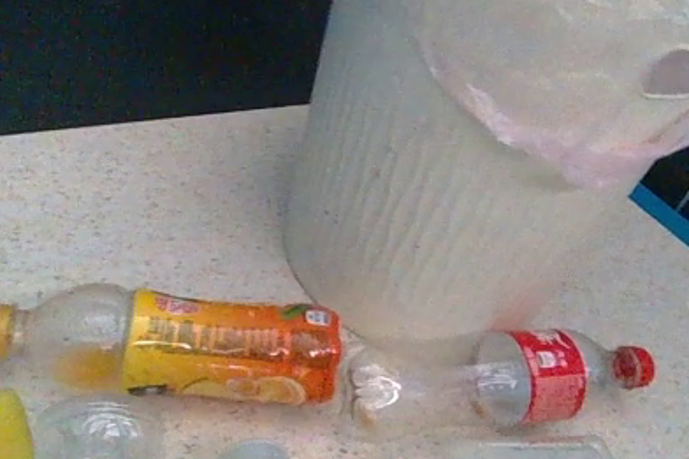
The along-axis distance from the fingertips to the thin plastic liner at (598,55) works out to 25.3 cm.
In the left-right direction, the orange-capped bottle at (95,336) is displaced from the claw by 14.7 cm to the left.
The forward offset of the orange-capped bottle at (95,336) from the gripper's fingertips along the approach axis is 22.2 cm.
